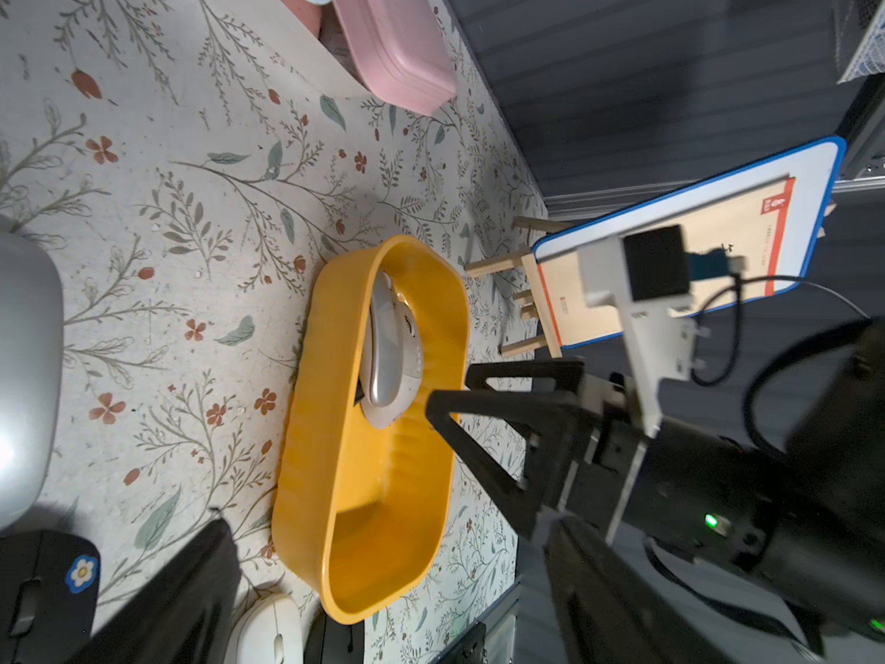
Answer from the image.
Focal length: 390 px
<question>If the black mouse at 10,608 tows the dark mouse at 337,642 behind it, which way is the pair heading in the image, left or right?</question>
<answer>left</answer>
<question>Suppose someone at the camera is told the flower-sticker mouse at 84,569 is rightward of the white mouse at 267,638. Were they told the truth?</question>
<answer>no</answer>
<question>Applying a synthetic depth-of-field filter focused right near the lens, which would lose more detail, the flower-sticker mouse at 84,569 or the dark mouse at 337,642?</question>
<answer>the dark mouse</answer>
<question>If the camera image is displayed rotated a half-turn, which side, right or left, would the white mouse at 267,638 be on relative to the flower-sticker mouse at 84,569?</question>
<answer>left</answer>
<question>With fake shallow focus locked on the nearest part of the scene, which of the black mouse at 10,608 or the white mouse at 267,638 would look softer?</question>
<answer>the white mouse</answer>
<question>In 'from the camera, the black mouse at 10,608 is on the ___ of the dark mouse at 337,642', which option is incorrect, left or right?</question>
<answer>right</answer>
